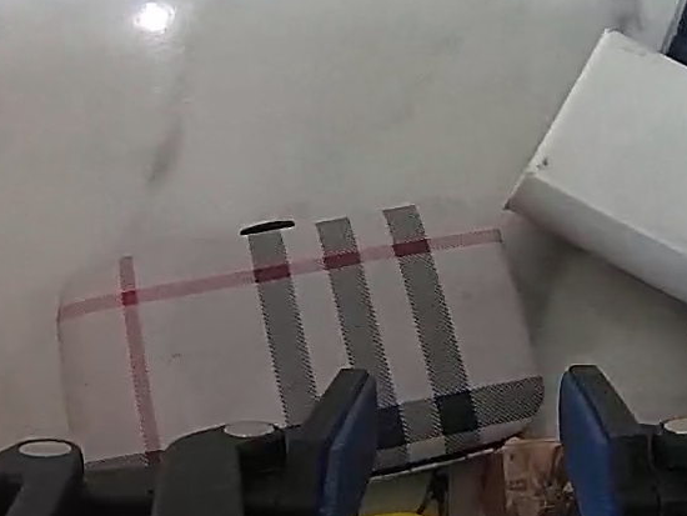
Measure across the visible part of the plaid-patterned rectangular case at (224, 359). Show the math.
True size ≈ 10.3 cm
Edges: (64, 381), (522, 321)
Size in the image = √((522 − 64)² + (381 − 321)²) = 462 px
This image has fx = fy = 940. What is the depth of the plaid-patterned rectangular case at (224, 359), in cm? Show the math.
Depth = focal length × true size / size in the image = 940 × 10.3 / 462 = 21.0 cm
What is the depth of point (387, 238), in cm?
21.3
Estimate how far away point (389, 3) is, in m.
0.27
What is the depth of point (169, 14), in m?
0.26
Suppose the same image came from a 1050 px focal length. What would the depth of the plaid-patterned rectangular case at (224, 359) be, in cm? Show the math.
Depth = focal length × true size / size in the image = 1050 × 10.3 / 462 = 23.4 cm
